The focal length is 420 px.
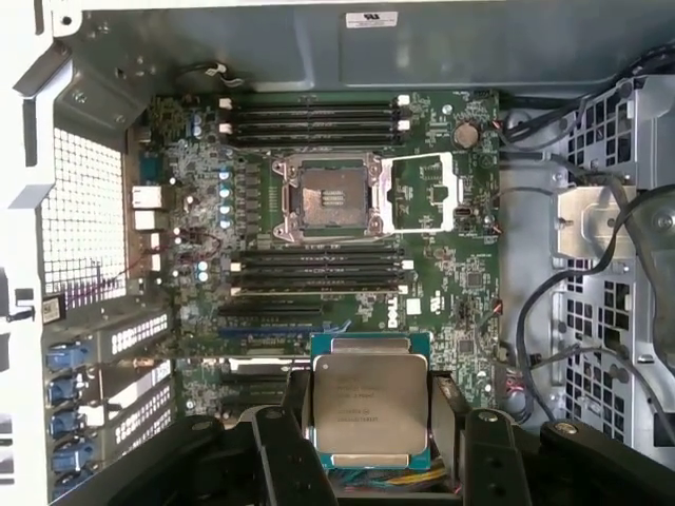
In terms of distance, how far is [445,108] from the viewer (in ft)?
1.17

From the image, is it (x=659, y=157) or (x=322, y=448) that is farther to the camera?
(x=659, y=157)

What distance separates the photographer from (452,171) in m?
0.33

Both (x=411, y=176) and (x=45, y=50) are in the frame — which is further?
(x=411, y=176)

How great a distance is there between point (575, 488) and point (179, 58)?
32.3cm

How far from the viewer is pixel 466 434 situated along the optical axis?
0.10 meters

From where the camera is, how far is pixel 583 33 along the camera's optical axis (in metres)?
0.27

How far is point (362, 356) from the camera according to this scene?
0.16m

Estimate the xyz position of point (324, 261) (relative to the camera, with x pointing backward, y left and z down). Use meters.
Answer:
(-0.360, 0.012, 0.003)

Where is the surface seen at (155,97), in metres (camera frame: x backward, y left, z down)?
(-0.357, 0.158, -0.139)

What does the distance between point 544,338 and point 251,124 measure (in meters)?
0.33

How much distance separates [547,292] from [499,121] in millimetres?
160

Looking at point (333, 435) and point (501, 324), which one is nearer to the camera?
point (333, 435)

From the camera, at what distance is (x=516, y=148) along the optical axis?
371 millimetres

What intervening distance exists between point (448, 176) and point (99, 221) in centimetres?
26.0

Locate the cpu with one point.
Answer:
(369,405)

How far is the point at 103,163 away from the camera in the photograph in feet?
0.98

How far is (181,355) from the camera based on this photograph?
1.190ft
